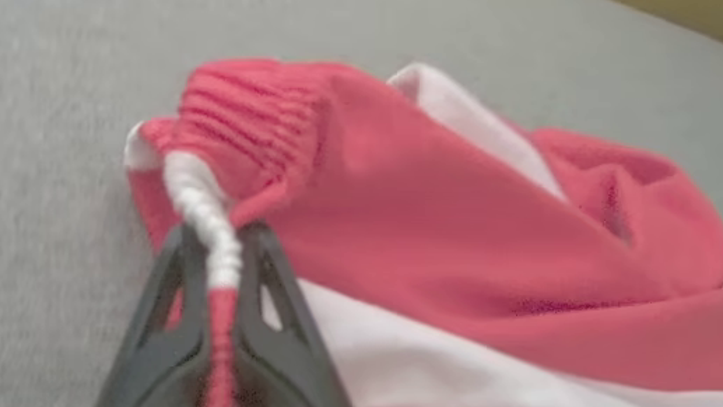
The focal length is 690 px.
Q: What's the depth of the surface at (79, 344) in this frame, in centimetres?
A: 14.5 cm
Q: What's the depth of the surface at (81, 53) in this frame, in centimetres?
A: 20.1 cm
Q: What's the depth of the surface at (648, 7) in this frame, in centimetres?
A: 75.6 cm
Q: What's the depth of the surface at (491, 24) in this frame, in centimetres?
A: 37.2 cm
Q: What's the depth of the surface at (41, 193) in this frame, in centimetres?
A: 16.2 cm
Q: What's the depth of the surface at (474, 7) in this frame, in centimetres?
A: 38.0 cm
